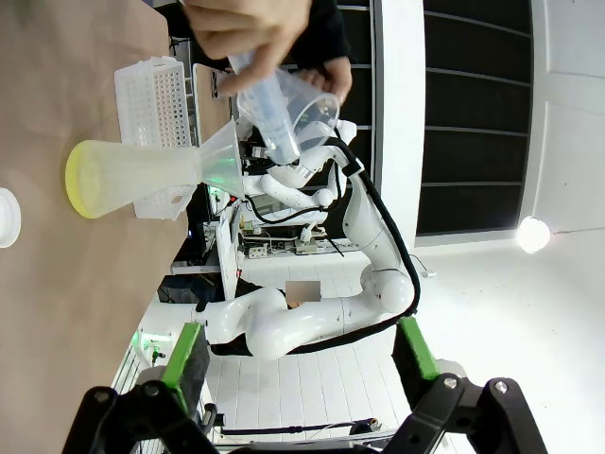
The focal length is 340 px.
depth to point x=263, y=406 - 107.7 inches
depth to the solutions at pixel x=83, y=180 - 14.2 inches
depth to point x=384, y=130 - 171.9 inches
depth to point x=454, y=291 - 154.6 inches
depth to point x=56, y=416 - 10.3 inches
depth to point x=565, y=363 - 98.6 inches
